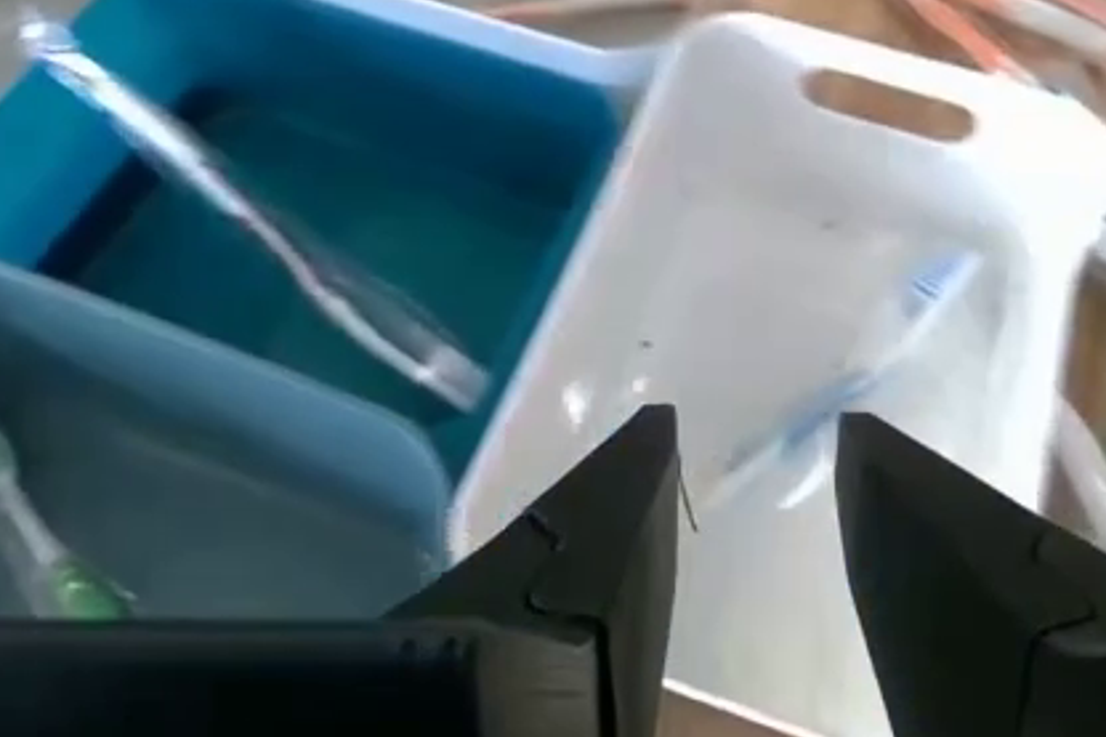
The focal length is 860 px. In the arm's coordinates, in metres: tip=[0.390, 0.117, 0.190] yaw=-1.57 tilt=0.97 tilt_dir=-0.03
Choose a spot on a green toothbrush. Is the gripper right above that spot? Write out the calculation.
Green toothbrush: pixel (70, 594)
Spot straight below the gripper: (700, 716)
Gap right in the picture ≈ -0.183 m
Gap up in the picture ≈ 0.029 m
Picture right, in the arm's axes = (cos(yaw), sin(yaw)) = (cos(-1.57), sin(-1.57)) = (0.001, -1.000)
Picture up, in the arm's axes = (-sin(yaw), cos(yaw)) = (1.000, 0.001)
Move = gap right × picture right + gap up × picture up = -0.183 × (0.001, -1.000) + 0.029 × (1.000, 0.001) = (0.029, 0.183) m
New position = tip + move = (0.390, 0.117) + (0.029, 0.183) = (0.419, 0.300) m
Length of the move = √(0.029² + 0.183²) = 0.185 m
Lined up (within 0.02 m)? 0.185 ≥ 0.02, so no
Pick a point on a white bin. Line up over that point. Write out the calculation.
White bin: pixel (777, 203)
Spot straight below the gripper: (700, 716)
Gap right in the picture ≈ 0.031 m
Gap up in the picture ≈ 0.175 m
Picture right, in the arm's axes = (cos(yaw), sin(yaw)) = (cos(-1.57), sin(-1.57)) = (0.001, -1.000)
Picture up, in the arm's axes = (-sin(yaw), cos(yaw)) = (1.000, 0.001)
Move = gap right × picture right + gap up × picture up = 0.031 × (0.001, -1.000) + 0.175 × (1.000, 0.001) = (0.175, -0.031) m
New position = tip + move = (0.390, 0.117) + (0.175, -0.031) = (0.565, 0.086) m
Length of the move = √(0.175² + (-0.031)²) = 0.178 m
Already lined up (within 0.02 m)? 0.178 ≥ 0.02, so no
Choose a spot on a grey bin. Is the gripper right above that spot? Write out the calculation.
Grey bin: pixel (229, 482)
Spot straight below the gripper: (700, 716)
Gap right in the picture ≈ -0.148 m
Gap up in the picture ≈ 0.066 m
Picture right, in the arm's axes = (cos(yaw), sin(yaw)) = (cos(-1.57), sin(-1.57)) = (0.001, -1.000)
Picture up, in the arm's axes = (-sin(yaw), cos(yaw)) = (1.000, 0.001)
Move = gap right × picture right + gap up × picture up = -0.148 × (0.001, -1.000) + 0.066 × (1.000, 0.001) = (0.066, 0.148) m
New position = tip + move = (0.390, 0.117) + (0.066, 0.148) = (0.456, 0.265) m
Length of the move = √(0.066² + 0.148²) = 0.162 m
Lined up (within 0.02 m)? 0.162 ≥ 0.02, so no
